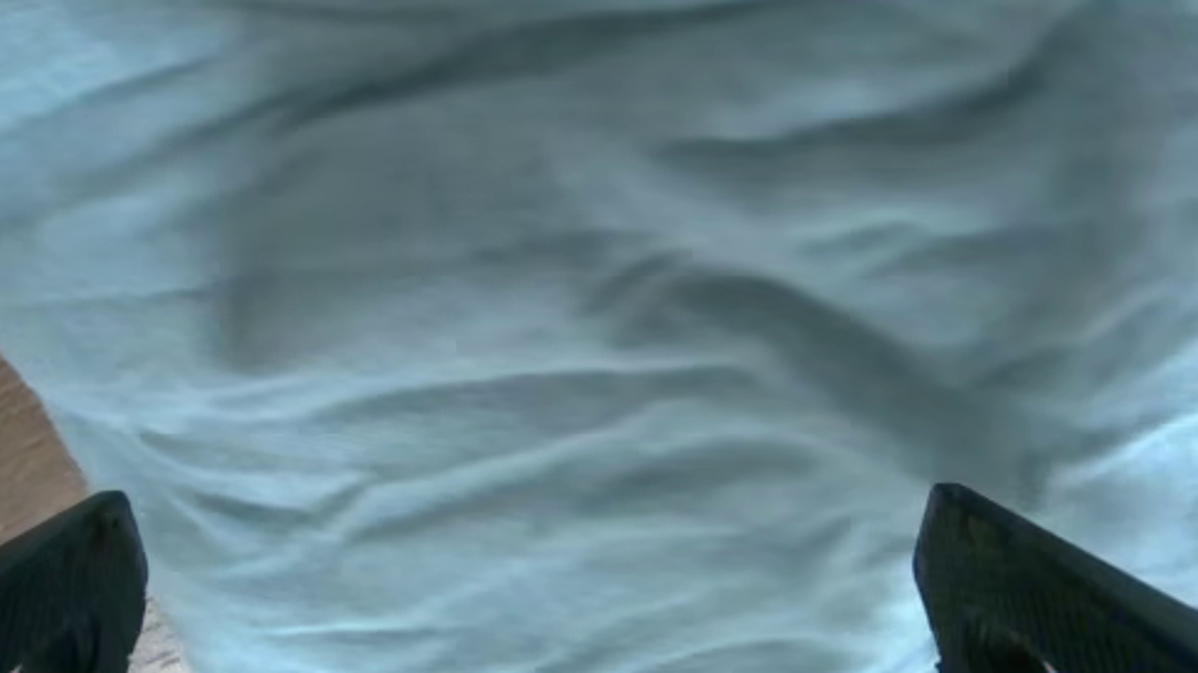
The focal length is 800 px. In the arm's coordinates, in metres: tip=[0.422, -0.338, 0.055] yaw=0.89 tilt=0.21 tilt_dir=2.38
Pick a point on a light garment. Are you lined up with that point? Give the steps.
Light garment: at (592, 183)
Going straight down, the gripper lands at: (528, 418)
Gap right in the picture: about 0.009 m
Gap up in the picture: about 0.037 m
Picture right, in the arm's axes = (cos(yaw), sin(yaw)) = (cos(0.89), sin(0.89)) = (0.629, 0.777)
Picture up, in the arm's axes = (-sin(yaw), cos(yaw)) = (-0.777, 0.629)
Move = gap right * picture right + gap up * picture up = 0.009 * (0.629, 0.777) + 0.037 * (-0.777, 0.629) = (-0.023, 0.030) m
Goal = tip + move = (0.422, -0.338) + (-0.023, 0.030) = (0.399, -0.308) m
Distance to move = sqrt((-0.023)^2 + 0.030^2) = 0.038 m
Lined up (within 0.02 m)? 0.038 >= 0.02, so no
